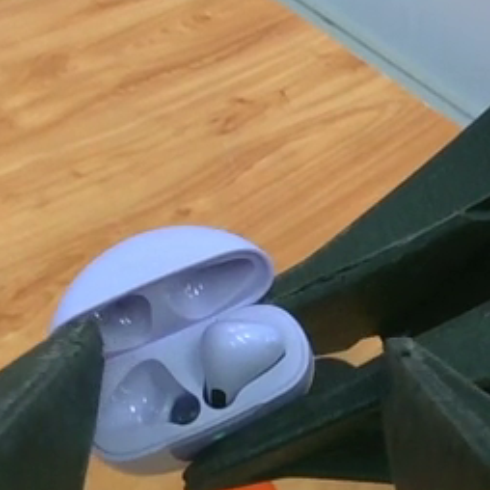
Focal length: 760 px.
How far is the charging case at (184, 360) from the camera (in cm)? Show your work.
Real span ≈ 4.3 cm
Endpoints: (129, 240), (220, 436)
Apparent span = √((220 − 129)² + (436 − 240)²) = 216 px
Depth = focal length × real span ÷ apparent span = 760 × 4.3 ÷ 216 = 15.1 cm
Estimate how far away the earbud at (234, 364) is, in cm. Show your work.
Real span ≈ 1.4 cm
Endpoints: (203, 364), (274, 364)
Apparent span = 274 − 203 = 71 px
Depth = focal length × real span ÷ apparent span = 760 × 1.4 ÷ 71 = 15.0 cm
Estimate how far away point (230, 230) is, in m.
0.530
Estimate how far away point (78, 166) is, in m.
0.550
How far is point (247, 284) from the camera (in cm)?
15.3
